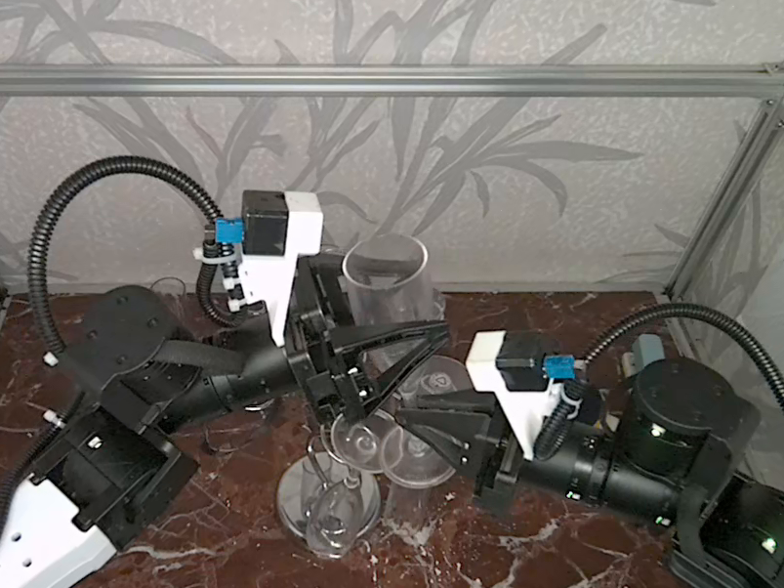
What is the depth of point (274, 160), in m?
1.092
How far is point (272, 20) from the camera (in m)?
0.927
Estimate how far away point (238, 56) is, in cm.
96.1
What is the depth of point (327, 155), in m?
1.087
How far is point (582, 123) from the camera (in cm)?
105.2
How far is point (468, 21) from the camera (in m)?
0.930
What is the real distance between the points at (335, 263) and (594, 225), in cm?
84.3
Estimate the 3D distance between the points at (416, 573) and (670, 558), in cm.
48.1
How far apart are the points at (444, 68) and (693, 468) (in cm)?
69.9
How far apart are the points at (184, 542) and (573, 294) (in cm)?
77.9
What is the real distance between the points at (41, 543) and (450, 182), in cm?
87.4
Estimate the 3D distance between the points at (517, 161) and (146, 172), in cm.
81.3
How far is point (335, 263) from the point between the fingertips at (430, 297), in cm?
7.0
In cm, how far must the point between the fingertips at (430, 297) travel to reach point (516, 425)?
10.5
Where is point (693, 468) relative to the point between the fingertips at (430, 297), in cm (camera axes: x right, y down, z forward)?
15.6, 10.8, -3.9
